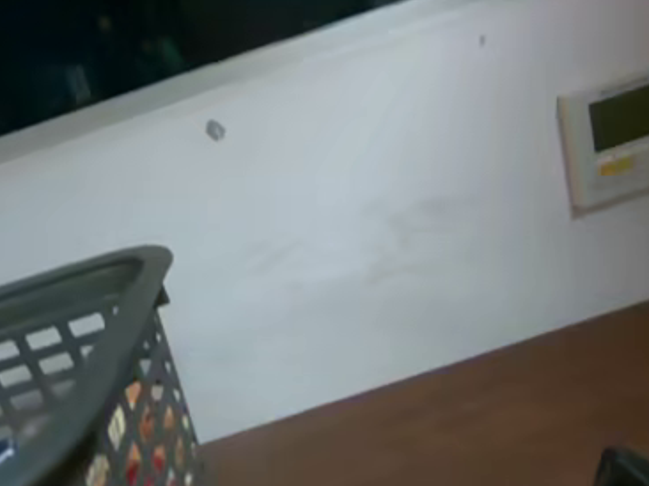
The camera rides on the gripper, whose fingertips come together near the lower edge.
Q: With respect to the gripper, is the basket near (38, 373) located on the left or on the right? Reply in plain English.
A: Should be left.
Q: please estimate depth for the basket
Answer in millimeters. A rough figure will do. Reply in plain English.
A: 457 millimeters, roughly.
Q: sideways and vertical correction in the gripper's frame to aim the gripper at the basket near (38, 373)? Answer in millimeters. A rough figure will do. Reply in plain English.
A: You'd move 209 millimeters left and 196 millimeters down.
